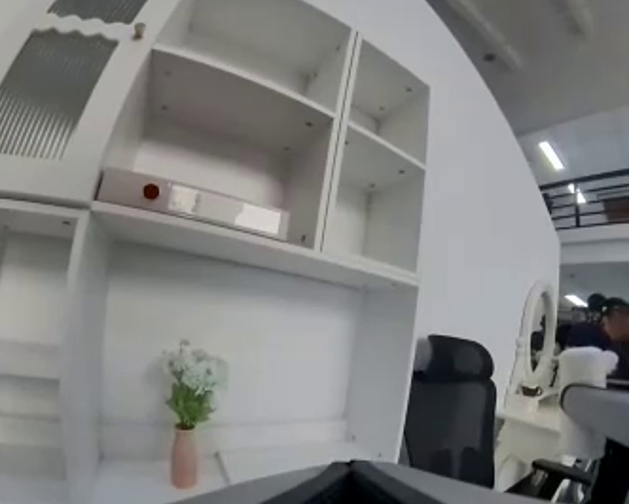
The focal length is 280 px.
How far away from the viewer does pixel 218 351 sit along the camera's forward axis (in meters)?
0.692

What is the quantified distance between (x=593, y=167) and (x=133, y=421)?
6699 millimetres

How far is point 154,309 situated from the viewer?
64.2 cm

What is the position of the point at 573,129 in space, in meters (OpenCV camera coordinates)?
(4.423, -2.483, 3.893)

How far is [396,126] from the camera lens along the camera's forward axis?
3.062ft

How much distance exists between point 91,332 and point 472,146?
1656 millimetres

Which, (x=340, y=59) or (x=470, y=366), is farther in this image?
(x=470, y=366)

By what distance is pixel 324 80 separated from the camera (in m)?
0.767

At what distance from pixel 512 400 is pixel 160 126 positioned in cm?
203.1

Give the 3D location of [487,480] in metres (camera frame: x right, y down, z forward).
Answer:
(0.679, 0.883, 0.761)

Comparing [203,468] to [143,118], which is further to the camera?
[143,118]

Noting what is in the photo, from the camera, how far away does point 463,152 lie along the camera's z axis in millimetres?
1288

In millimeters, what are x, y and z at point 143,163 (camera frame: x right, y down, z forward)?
(-418, -228, 675)

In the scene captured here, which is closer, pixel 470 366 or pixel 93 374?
pixel 93 374

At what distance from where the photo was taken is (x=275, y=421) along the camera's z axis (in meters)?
0.717

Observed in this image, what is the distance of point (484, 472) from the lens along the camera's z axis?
0.780 metres

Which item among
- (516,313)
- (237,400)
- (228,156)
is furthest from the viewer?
(516,313)

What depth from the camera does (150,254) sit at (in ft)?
2.164

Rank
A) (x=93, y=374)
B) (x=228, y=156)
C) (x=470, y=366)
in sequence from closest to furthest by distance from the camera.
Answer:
(x=93, y=374) → (x=228, y=156) → (x=470, y=366)

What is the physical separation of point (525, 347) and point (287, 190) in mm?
1662

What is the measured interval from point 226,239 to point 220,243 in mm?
40

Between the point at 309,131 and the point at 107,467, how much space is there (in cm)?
91.4

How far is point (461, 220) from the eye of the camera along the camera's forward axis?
1.202 m
